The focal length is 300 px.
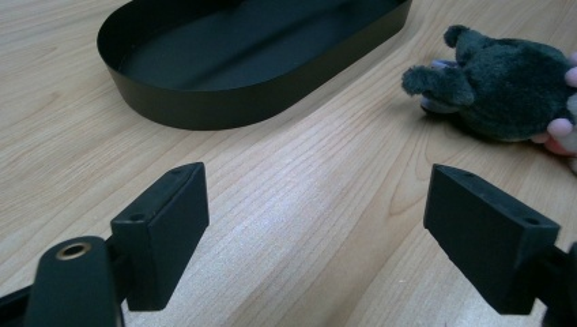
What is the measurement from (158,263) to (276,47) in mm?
215

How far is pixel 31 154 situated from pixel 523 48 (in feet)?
0.95

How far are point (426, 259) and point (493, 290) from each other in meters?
0.07

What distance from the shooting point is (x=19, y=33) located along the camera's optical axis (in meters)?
0.25

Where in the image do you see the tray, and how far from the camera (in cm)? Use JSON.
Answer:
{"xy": [225, 102], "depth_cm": 17.3}

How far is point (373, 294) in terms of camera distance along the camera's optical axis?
0.417ft

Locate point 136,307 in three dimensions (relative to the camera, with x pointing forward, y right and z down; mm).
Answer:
(69, -36, 34)

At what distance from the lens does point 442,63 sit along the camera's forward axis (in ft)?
0.74

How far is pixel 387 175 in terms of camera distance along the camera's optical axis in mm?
169

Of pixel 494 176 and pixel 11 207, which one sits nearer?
pixel 11 207

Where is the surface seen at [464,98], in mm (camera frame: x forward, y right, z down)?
(169, 101, -37)

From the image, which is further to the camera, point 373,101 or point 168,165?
point 373,101

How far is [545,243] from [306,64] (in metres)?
0.16

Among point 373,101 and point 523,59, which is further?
point 373,101

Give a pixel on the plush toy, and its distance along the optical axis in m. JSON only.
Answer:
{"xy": [502, 87], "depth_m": 0.164}

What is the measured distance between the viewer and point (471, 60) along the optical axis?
180 mm

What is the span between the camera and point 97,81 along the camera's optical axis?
0.21 meters

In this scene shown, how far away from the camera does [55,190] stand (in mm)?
156

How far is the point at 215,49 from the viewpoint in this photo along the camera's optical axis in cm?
24.0
